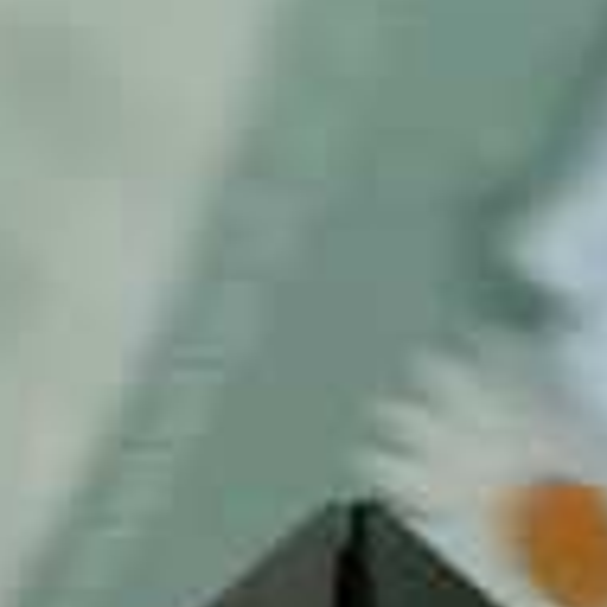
range to the spot at 488,130 (mm) = 444
range the spot at 488,130 to the spot at 367,3 (mm) = 56
true distance the spot at 584,79 to the spot at 412,495 (mm) = 140
the spot at 482,28 or the spot at 156,507 farther away = spot at 156,507
lens-to-spot at 67,316 distance (mm) = 514
range the spot at 156,507 to the spot at 482,28 (mm) = 198
the spot at 412,495 camera range (mm) = 462
the spot at 584,79 depth estimate (mm) = 430
